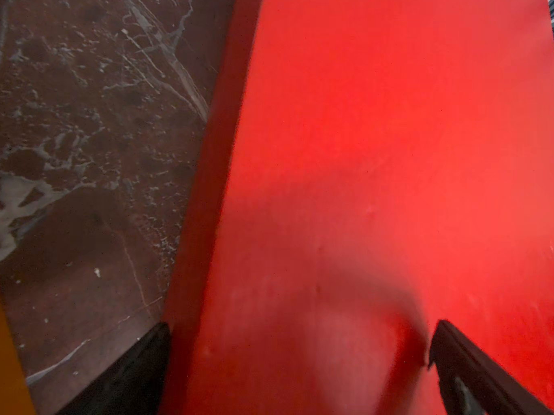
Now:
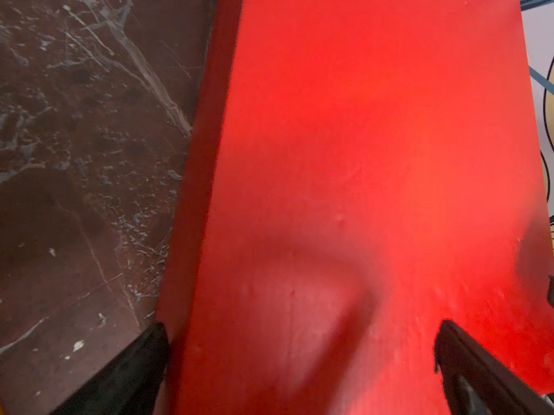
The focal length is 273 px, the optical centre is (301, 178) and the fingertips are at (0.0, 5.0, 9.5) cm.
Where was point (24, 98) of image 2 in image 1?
[81, 118]
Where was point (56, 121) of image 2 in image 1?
[108, 141]
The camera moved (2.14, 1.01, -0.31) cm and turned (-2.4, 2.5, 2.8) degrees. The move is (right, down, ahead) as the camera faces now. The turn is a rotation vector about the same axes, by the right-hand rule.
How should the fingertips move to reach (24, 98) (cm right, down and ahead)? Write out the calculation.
Match in image 1: (81, 118)
Lens distortion: small
With the camera's turn undone = (81, 118) rotated by (2.4, -2.5, -2.8) degrees = (55, 115)
Parallax in x = 55 - 24 = 31 px
Pixels from centre = 55 - 301 = -246 px
Depth = (focal length * move right - pixels from centre * move ahead) / parallax = (273 * 2.14 - (-246) * (-0.31)) / 31 = (584.22 - 76.26) / 31 = 507.96 / 31 = 16.4 cm
Right of the camera ~ -16.8 cm
Down from the camera ~ -4.5 cm
From the fingertips = (right, down, depth) - fingertips = (-16.8, -4.5, 16.4) - (0.0, 5.0, 9.5) = (-16.8, -9.5, 6.9) cm
If I closed now, would that point be between the fingertips? no
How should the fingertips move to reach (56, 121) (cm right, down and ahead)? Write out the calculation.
Match in image 1: (108, 141)
Lens distortion: small
With the camera's turn undone = (108, 141) rotated by (2.4, -2.5, -2.8) degrees = (86, 138)
Parallax in x = 86 - 56 = 30 px
Pixels from centre = 86 - 301 = -215 px
Depth = (focal length * move right - pixels from centre * move ahead) / parallax = (273 * 2.14 - (-215) * (-0.31)) / 30 = (584.22 - 66.65) / 30 = 517.57 / 30 = 17.3 cm
Right of the camera ~ -15.7 cm
Down from the camera ~ -3.4 cm
From the fingertips = (right, down, depth) - fingertips = (-15.7, -3.4, 17.3) - (0.0, 5.0, 9.5) = (-15.7, -8.4, 7.8) cm
If I closed now, would that point be between the fingertips? no
